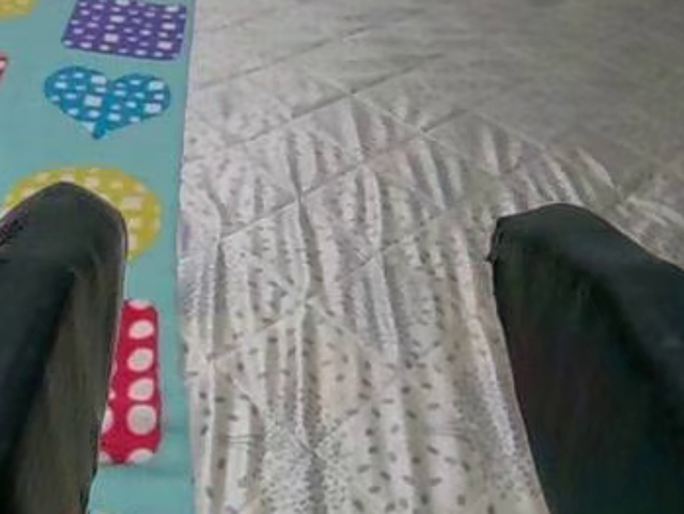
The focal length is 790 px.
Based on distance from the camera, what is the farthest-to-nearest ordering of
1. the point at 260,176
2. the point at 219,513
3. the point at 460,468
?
the point at 260,176
the point at 460,468
the point at 219,513

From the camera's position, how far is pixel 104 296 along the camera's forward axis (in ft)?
0.278

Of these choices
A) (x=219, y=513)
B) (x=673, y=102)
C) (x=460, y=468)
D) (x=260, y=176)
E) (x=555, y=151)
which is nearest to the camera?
(x=219, y=513)

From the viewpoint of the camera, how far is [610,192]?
2.726ft

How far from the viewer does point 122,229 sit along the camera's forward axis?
0.095 m

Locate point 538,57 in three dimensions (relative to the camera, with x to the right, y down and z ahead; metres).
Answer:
(0.246, -0.253, 1.033)

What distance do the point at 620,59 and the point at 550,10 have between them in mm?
136

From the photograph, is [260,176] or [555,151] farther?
[555,151]

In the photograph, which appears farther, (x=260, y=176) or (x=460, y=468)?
(x=260, y=176)

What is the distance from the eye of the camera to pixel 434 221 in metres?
0.728

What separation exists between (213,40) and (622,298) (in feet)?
2.821

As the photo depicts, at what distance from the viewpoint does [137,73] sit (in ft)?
2.620

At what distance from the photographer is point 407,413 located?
0.563 metres

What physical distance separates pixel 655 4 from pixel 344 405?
98.2 cm

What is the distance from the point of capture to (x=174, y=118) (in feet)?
2.479

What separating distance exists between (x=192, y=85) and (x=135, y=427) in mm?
420

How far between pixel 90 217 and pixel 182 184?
2.004 ft

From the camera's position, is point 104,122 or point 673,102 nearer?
point 104,122

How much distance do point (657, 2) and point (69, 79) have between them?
937 mm

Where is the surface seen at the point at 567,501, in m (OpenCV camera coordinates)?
(0.023, 0.025, 0.088)

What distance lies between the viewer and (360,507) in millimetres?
504

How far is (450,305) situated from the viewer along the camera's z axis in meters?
0.653

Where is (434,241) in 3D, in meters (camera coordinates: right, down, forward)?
(0.078, -0.014, 0.707)
